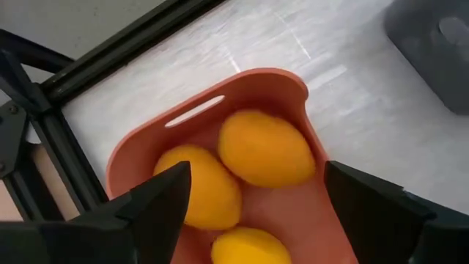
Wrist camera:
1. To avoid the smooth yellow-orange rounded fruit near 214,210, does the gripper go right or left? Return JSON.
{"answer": "right"}
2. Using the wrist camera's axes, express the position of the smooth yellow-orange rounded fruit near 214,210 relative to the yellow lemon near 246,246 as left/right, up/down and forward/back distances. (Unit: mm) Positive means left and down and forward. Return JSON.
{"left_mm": 24, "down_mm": -30, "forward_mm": -7}
